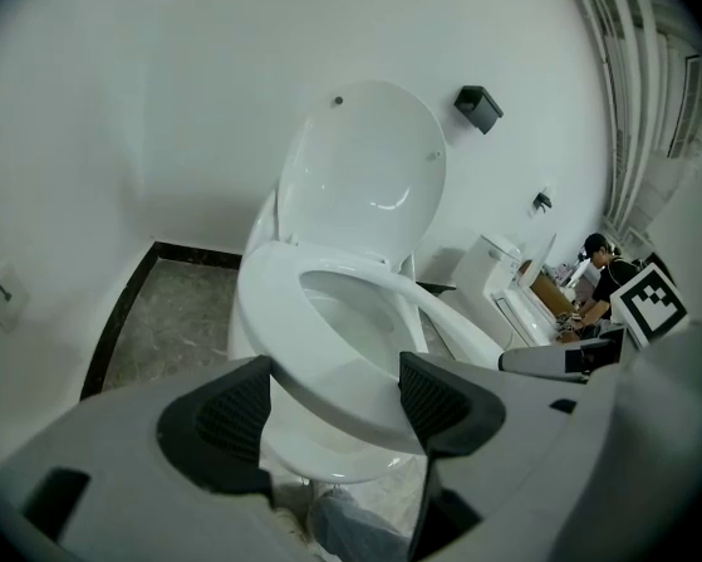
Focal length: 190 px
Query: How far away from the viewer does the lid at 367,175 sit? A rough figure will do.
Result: approx. 37 cm
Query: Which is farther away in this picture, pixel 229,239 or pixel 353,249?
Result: pixel 229,239
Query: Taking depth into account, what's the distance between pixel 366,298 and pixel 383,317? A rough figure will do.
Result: approx. 6 cm
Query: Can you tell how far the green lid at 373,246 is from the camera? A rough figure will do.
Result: no green lid in view
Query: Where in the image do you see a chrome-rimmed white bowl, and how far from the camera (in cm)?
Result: chrome-rimmed white bowl not visible
